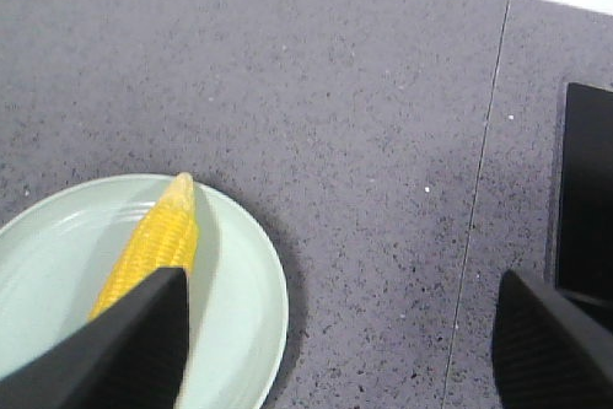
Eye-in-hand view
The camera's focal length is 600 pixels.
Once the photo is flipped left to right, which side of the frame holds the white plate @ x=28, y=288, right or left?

right

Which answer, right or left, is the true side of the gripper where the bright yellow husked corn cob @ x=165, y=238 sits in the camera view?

left

